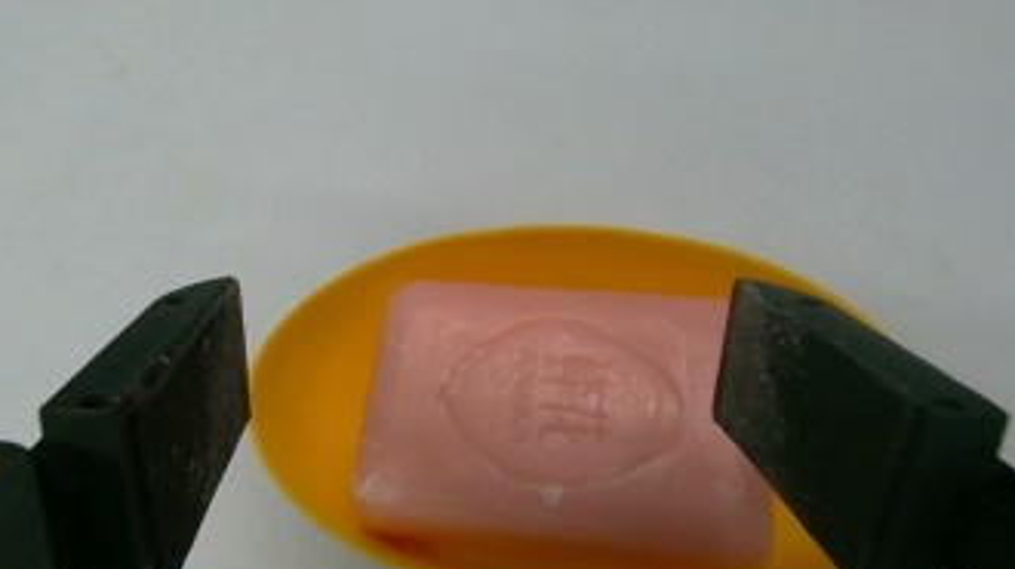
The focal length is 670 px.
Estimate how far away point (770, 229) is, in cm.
19.6
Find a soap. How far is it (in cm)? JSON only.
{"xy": [542, 441], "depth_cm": 12.3}
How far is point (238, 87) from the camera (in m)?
0.265
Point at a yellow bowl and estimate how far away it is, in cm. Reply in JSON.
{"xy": [312, 373], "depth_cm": 14.9}
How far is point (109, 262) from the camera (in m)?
0.236
